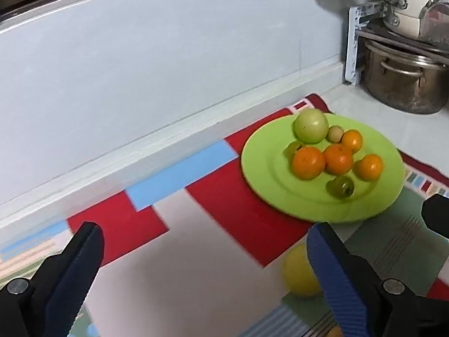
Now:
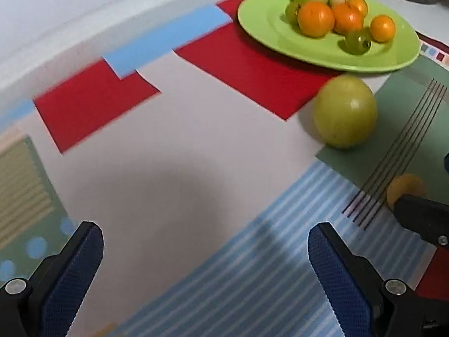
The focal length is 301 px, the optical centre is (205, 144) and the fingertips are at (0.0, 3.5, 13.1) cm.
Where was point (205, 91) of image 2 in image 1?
[203, 232]
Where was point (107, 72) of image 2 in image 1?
[128, 204]
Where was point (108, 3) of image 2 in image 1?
[131, 141]
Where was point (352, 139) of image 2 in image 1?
[312, 289]
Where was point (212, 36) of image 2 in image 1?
[218, 175]
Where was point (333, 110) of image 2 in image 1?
[302, 261]
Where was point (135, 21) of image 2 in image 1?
[154, 157]
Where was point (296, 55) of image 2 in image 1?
[282, 206]
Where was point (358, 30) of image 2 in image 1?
[346, 172]
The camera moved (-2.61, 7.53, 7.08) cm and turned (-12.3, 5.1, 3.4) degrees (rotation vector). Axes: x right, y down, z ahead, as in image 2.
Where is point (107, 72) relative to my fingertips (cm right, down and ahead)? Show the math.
Match in image 1: (128, 204)
Lens distortion: too large to triangulate
Depth ≈ 28.7 cm
Right of the camera ≈ -9.9 cm
Down from the camera ≈ -7.3 cm
From the fingertips = (right, down, depth) − fingertips = (-9.9, -7.3, 28.7) − (0.0, 3.5, 13.1) = (-9.9, -10.8, 15.6) cm
Between the fingers? no
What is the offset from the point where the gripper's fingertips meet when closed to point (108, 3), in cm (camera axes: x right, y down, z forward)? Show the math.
Match in image 1: (131, 141)
Lens distortion: too large to triangulate
Depth ≈ 28.8 cm
Right of the camera ≈ -10.5 cm
Down from the camera ≈ -15.3 cm
From the fingertips = (right, down, depth) − fingertips = (-10.5, -15.3, 28.8) − (0.0, 3.5, 13.1) = (-10.5, -18.8, 15.7) cm
Between the fingers? no
